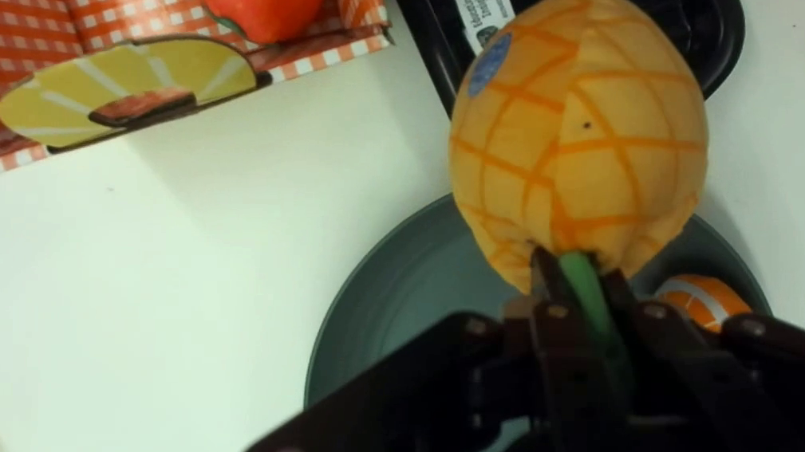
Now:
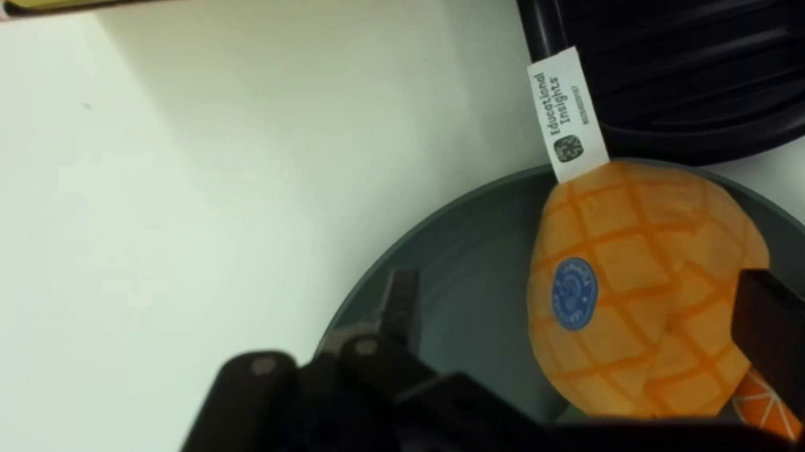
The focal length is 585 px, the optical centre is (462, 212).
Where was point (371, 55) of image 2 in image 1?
[322, 115]
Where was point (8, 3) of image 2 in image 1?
[48, 146]
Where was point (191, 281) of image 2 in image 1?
[211, 312]
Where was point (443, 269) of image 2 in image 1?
[403, 276]
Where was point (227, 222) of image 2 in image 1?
[232, 263]
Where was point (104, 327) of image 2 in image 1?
[151, 357]
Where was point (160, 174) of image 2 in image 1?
[175, 234]
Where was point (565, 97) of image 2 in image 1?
hidden
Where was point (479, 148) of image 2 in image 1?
[420, 175]
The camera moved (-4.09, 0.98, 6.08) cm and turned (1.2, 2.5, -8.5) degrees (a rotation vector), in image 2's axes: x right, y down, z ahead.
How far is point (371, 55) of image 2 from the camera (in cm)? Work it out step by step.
Same point in image 1: (322, 115)
Lens distortion: small
Corrected for the turn = (322, 115) rotated by (-1.2, -2.5, 8.5) degrees = (311, 105)
Disparity in x = 311 − 371 = -60 px
Pixels from centre = 311 − 462 = -151 px
Depth = (focal length × move right − pixels from centre × move ahead) / disparity = (585 × (-4.09) − (-151) × 6.08) / (-60) = (-2392.65 − (-918.08)) / (-60) = -1474.57 / (-60) = 24.6 cm
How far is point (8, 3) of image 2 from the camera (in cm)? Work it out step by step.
Same point in image 1: (48, 146)
Lens distortion: small
Corrected for the turn = (48, 146) rotated by (-1.2, -2.5, 8.5) degrees = (24, 92)
Disparity in y = 92 − 3 = 89 px
Pixels from centre = 92 − 212 = -120 px
Depth = (focal length × move down − pixels from centre × move ahead) / disparity = (585 × 0.98 − (-120) × 6.08) / 89 = (573.3 − (-729.6)) / 89 = 1302.9 / 89 = 14.6 cm
